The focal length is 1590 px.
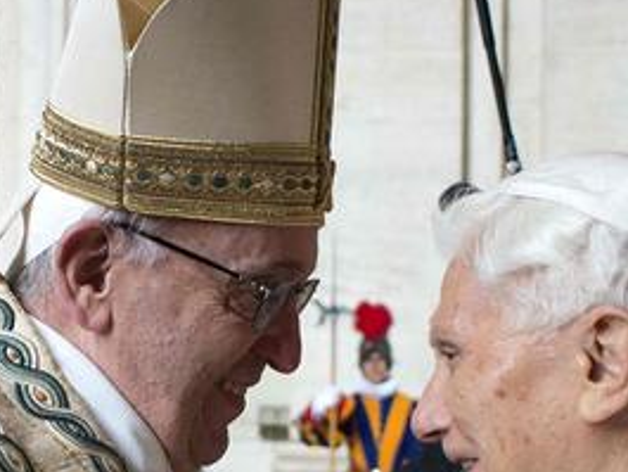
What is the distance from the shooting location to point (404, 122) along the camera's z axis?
8.54m

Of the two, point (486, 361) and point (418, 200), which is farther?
point (418, 200)

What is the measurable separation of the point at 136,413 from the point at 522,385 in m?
0.44

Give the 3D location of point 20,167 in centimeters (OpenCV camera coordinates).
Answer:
(-167, -40, 897)

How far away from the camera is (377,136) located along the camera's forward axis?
852 centimetres

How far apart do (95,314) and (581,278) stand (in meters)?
0.54

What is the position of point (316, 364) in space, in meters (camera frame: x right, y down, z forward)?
(0.01, 0.67, 8.36)

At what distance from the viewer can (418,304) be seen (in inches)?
330

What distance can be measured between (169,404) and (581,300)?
490mm

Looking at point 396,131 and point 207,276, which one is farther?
point 396,131

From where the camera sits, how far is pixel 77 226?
1787 millimetres

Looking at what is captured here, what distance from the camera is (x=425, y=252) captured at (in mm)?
8377

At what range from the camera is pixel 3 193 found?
355 inches

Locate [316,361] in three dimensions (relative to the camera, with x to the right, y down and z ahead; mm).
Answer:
(14, 659, 8356)

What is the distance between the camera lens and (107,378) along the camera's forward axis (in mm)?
1791

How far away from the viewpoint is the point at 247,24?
1800 mm

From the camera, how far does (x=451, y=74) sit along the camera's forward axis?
8590mm

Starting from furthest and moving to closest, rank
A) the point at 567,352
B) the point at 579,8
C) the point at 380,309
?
the point at 579,8 > the point at 380,309 > the point at 567,352

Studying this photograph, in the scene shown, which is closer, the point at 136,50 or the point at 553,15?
the point at 136,50

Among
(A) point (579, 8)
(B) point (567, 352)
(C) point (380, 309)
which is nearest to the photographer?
(B) point (567, 352)

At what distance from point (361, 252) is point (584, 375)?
22.2ft

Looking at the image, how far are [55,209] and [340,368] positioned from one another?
255 inches

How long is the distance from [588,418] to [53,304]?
62 centimetres
